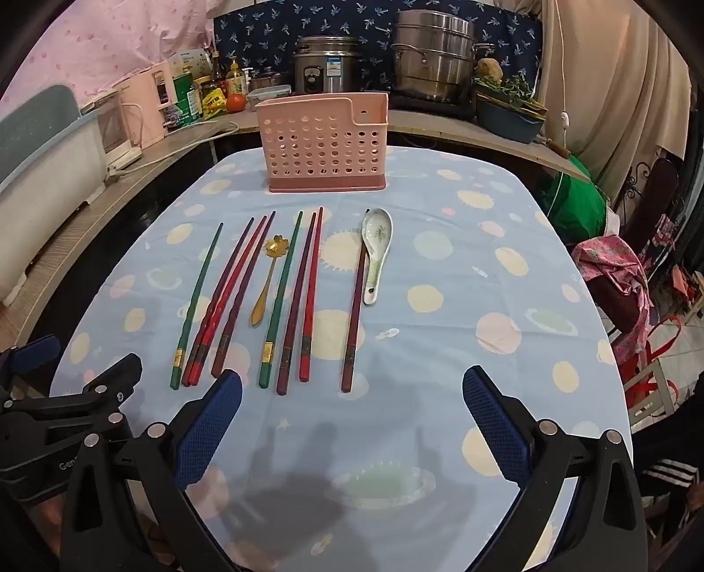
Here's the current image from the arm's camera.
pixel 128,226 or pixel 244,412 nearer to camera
pixel 244,412
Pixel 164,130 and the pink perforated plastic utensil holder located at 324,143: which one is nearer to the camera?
pink perforated plastic utensil holder located at 324,143
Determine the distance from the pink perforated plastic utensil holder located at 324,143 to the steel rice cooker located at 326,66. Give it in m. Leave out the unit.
0.629
